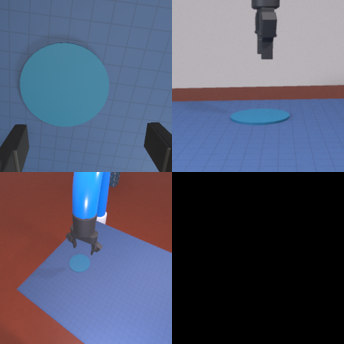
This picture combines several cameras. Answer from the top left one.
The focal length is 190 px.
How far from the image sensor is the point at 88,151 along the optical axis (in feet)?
0.81

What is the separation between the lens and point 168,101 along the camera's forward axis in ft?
0.75

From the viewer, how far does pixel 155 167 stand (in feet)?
0.86

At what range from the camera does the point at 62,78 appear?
20.7cm
